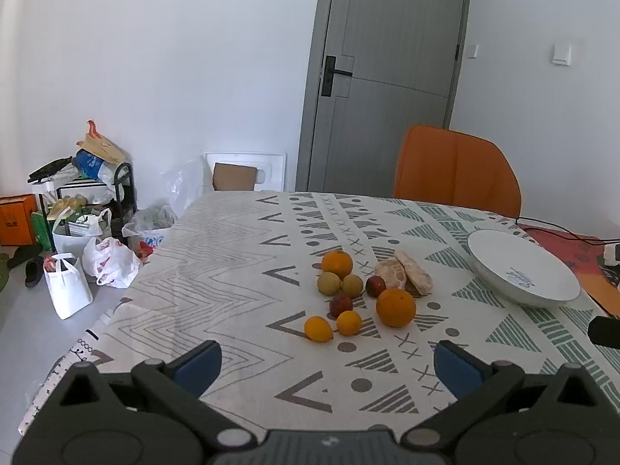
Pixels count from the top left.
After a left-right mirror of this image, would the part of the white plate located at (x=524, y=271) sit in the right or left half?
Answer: Left
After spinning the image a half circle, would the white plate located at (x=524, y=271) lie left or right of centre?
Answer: Left
